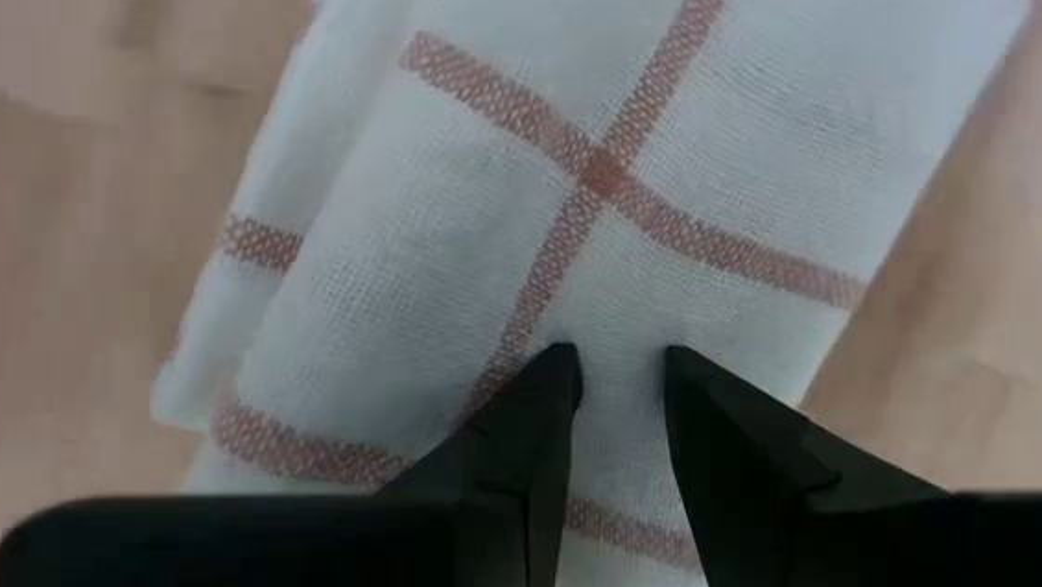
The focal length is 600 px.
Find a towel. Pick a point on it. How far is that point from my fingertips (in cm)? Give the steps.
Where the fingertips would meet: pixel (623, 380), depth ≈ 11.0 cm
Towel: pixel (605, 139), depth ≈ 10.4 cm
Forward = object depth − fingertip depth = 10.4 − 11.0 = -0.6 cm
Right of the fingertips ≈ -0.3 cm
Down from the fingertips ≈ -4.3 cm
Straight-line distance = √(forward² + right² + down²) = √((-0.6)² + (-0.3)² + (-4.3)²) = 4.4 cm
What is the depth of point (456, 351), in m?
0.10
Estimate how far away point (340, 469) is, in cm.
10.2
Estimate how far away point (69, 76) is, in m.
0.09
